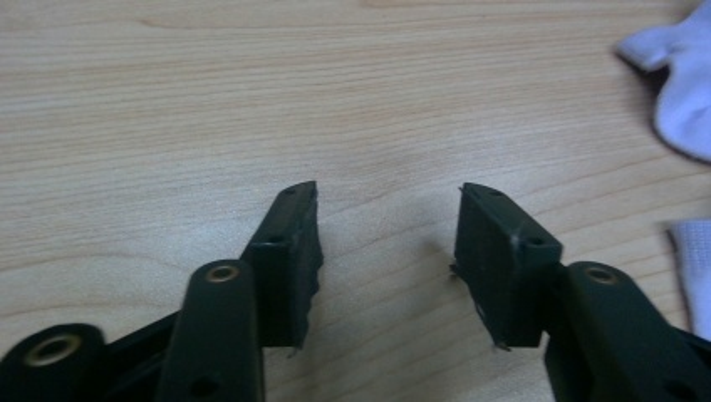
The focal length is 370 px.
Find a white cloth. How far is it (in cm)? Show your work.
Location: (690, 230)
Edge pixels: (690, 221), (690, 322)
Size in the image = 322 - 221 = 101 px
Actual size: about 3.2 cm
Depth = focal length * actual size / size in the image = 370 * 3.2 / 101 = 11.7 cm
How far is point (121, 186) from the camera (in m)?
0.12
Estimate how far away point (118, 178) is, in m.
0.12
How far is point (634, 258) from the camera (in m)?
0.11
